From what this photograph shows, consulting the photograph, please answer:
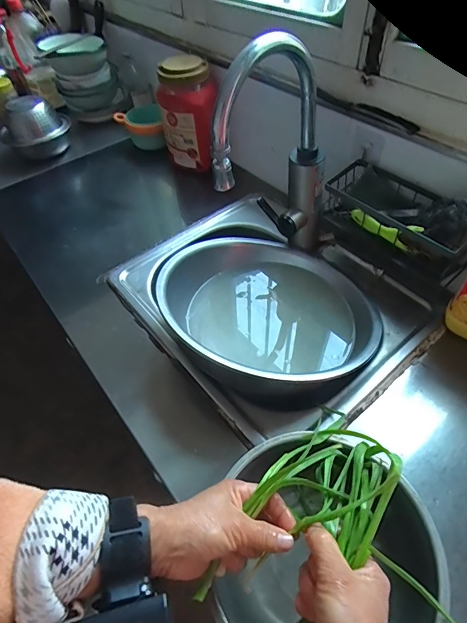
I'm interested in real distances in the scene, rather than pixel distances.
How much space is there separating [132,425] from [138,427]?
11mm

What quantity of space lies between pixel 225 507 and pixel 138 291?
1.551ft

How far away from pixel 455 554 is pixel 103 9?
1.44 metres

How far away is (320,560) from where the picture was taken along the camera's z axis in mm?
286

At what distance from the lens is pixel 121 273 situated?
705 millimetres

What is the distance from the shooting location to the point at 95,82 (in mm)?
1049

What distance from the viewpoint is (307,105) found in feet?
1.72

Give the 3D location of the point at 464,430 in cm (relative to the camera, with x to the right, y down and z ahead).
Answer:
(31.3, 16.1, 50.8)

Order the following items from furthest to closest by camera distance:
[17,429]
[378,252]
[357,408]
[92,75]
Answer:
[17,429] → [92,75] → [378,252] → [357,408]

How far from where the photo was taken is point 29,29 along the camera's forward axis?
106.2 centimetres

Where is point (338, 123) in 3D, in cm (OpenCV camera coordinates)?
(18.2, -32.4, 64.8)

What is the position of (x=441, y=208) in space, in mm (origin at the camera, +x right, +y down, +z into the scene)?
(290, -143, 523)

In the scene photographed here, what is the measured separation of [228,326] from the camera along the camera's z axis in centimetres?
64.1

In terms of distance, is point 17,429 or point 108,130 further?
point 17,429

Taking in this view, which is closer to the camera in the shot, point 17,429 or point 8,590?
point 8,590

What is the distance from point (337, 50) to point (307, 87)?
19.0cm

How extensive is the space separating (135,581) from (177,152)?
0.85 metres

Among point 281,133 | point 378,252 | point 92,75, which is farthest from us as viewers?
point 92,75

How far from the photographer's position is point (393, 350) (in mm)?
572

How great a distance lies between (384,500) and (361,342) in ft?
0.91

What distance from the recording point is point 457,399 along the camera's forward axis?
0.55 m

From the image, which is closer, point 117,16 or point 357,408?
point 357,408

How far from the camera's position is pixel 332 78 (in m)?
0.62
